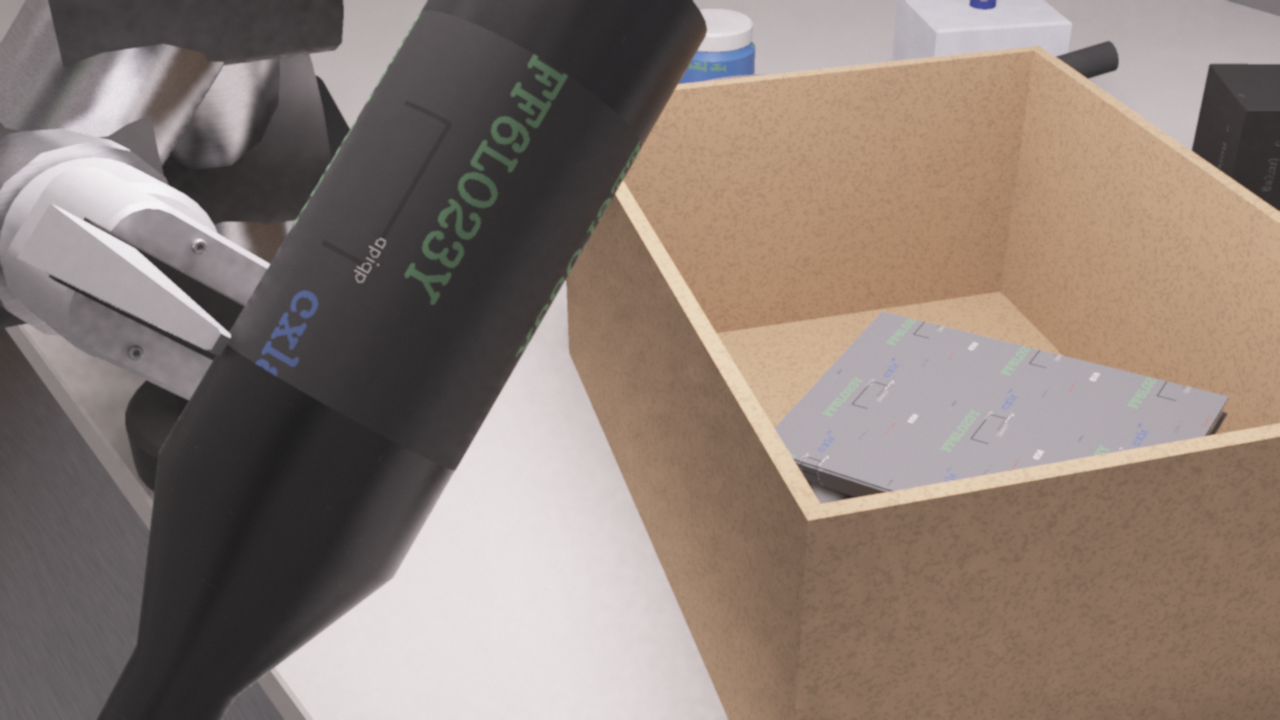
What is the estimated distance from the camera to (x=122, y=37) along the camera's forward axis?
1.870 feet

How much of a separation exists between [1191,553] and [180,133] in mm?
443

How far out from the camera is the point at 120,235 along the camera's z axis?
1.527 ft

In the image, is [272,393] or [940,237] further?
[940,237]

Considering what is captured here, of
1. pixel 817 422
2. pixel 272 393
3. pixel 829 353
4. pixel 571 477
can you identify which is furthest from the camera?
pixel 829 353

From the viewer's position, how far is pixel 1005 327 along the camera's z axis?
939 mm

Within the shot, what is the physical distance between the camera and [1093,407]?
68.4 centimetres

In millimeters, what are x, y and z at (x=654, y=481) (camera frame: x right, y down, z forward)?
(7, 61, 735)

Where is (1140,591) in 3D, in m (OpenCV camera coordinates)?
(0.194, 0.090, 0.569)

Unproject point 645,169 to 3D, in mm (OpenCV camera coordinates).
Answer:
(3, -112, 863)

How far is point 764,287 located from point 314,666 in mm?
383

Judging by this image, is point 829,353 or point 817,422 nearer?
point 817,422

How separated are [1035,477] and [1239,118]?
1.144 ft

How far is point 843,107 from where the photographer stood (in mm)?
876

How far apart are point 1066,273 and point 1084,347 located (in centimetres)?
4.6

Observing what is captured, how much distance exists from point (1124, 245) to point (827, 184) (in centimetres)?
18.0

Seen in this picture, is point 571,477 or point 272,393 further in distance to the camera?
point 571,477

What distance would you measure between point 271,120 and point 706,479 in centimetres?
27.2

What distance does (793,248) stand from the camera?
0.92 metres

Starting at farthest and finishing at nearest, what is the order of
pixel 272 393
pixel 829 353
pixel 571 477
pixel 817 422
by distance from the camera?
pixel 829 353 > pixel 571 477 > pixel 817 422 > pixel 272 393

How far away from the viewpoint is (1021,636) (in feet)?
1.85

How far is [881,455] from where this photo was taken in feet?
2.24

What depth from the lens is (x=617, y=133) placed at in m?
0.42
